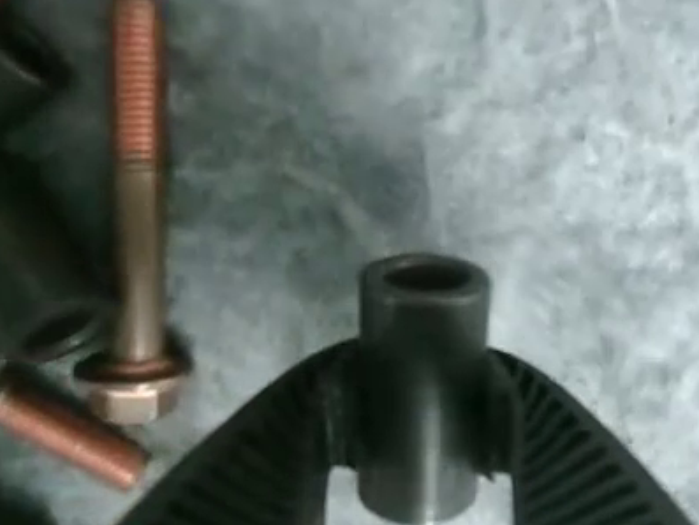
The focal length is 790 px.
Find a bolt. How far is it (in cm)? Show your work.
Location: (132, 384)
Endpoints: (126, 422), (163, 63)
Apparent size = √((163 − 126)² + (422 − 63)²) = 361 px
Actual size ≈ 6.3 cm
Distance = focal length × actual size / apparent size = 790 × 6.3 / 361 = 13.8 cm
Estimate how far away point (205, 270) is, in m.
0.147
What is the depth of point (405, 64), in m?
0.137
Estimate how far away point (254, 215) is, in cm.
14.5
